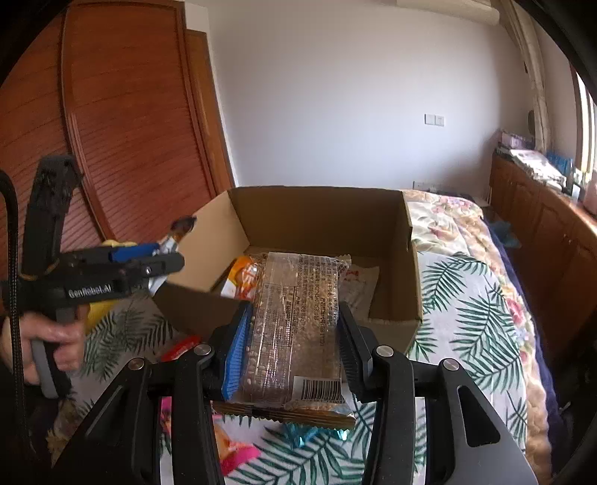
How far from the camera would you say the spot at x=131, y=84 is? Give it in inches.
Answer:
24
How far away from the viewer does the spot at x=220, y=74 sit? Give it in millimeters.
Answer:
1674
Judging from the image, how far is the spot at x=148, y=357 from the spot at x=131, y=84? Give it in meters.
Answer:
1.07
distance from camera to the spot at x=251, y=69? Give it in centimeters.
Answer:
159
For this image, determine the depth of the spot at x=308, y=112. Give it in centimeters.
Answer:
173
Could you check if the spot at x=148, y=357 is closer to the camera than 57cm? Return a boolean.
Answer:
true
